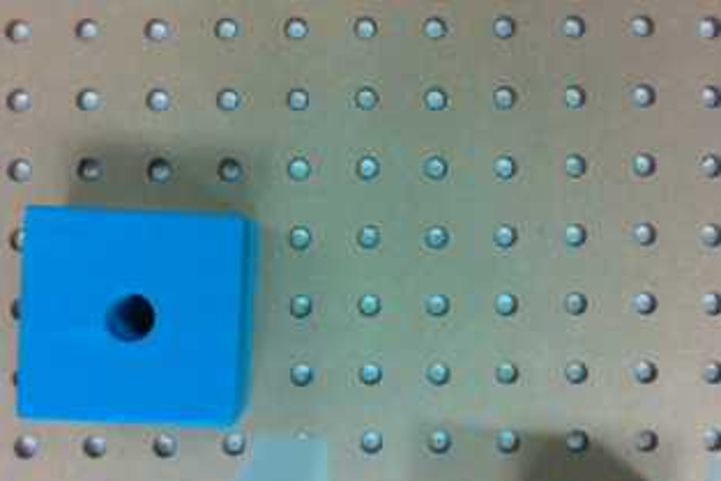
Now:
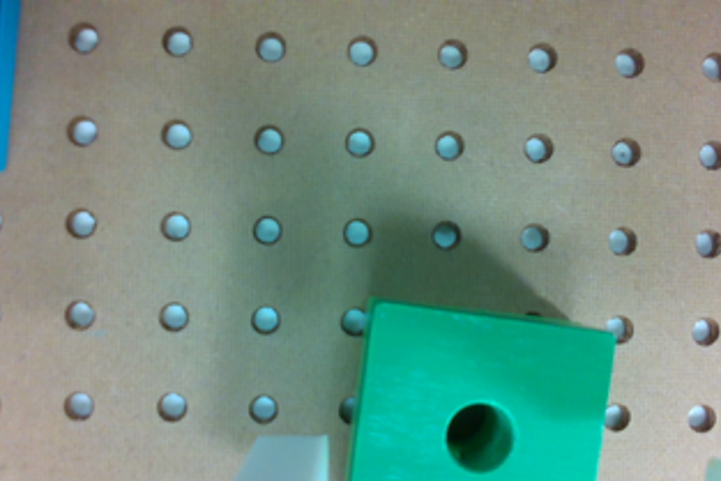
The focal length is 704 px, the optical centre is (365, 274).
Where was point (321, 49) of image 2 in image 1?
[475, 306]
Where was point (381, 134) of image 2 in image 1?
[523, 367]
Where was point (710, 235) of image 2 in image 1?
out of view
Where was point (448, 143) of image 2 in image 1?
[574, 369]
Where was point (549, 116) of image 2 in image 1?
[652, 347]
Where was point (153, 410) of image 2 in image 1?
out of view
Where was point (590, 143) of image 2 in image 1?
[686, 367]
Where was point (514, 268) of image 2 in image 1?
[631, 464]
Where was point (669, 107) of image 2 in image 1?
out of view
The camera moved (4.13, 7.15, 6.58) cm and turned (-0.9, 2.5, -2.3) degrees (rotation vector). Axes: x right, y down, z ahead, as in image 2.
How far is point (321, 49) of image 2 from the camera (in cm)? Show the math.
Match in image 1: (475, 306)
Lens distortion: small
Without the rotation = (475, 306) rotated by (0.9, -2.5, 2.3) degrees = (443, 299)
Shift in y = 299 - 49 = 250 px
Pixels from centre = 299 - 274 = 25 px
Depth = (focal length * move down - pixels from centre * move ahead) / shift = (704 * 7.15 - 25 * 6.58) / 250 = (5033.6 - 164.5) / 250 = 4869.1 / 250 = 19.5 cm
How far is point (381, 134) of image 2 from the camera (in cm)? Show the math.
Match in image 1: (523, 367)
Lens distortion: small
Without the rotation = (523, 367) rotated by (0.9, -2.5, 2.3) degrees = (487, 361)
Shift in y = 361 - 134 = 227 px
Pixels from centre = 361 - 274 = 87 px
Depth = (focal length * move down - pixels from centre * move ahead) / shift = (704 * 7.15 - 87 * 6.58) / 227 = (5033.6 - 572.46) / 227 = 4461.14 / 227 = 19.7 cm
